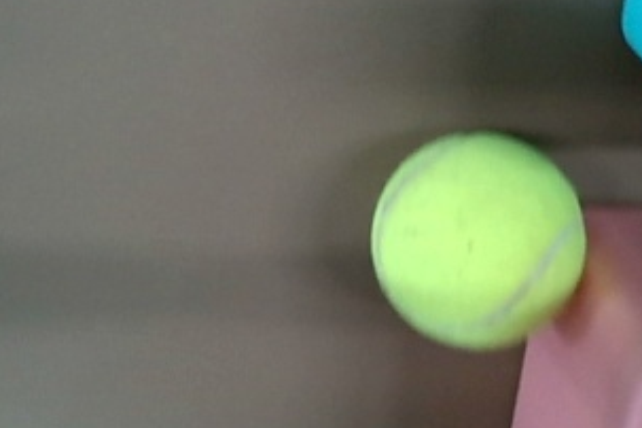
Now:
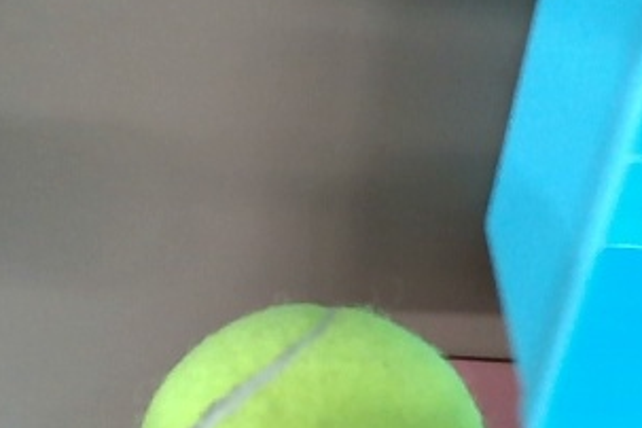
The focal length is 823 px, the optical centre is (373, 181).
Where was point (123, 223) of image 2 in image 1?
[194, 26]
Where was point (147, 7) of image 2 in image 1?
out of view
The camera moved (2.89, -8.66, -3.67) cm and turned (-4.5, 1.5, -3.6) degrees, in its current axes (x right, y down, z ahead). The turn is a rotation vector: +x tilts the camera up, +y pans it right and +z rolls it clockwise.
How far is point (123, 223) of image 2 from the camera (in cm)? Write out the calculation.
Match in image 1: (194, 26)
Lens distortion: small
Without the rotation = (194, 26) rotated by (4.5, -1.5, 3.6) degrees = (180, -55)
Disparity in y = -55 - 223 = -278 px
Pixels from centre = -55 - 181 = -236 px
Depth = (focal length * move down - pixels from centre * move ahead) / disparity = (823 * (-8.66) - (-236) * (-3.67)) / (-278) = (-7127.18 - 866.12) / (-278) = -7993.3 / (-278) = 28.8 cm
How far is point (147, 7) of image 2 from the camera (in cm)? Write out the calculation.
Match in image 1: out of view, so can't triangulate
Depth ~ 25.0 cm
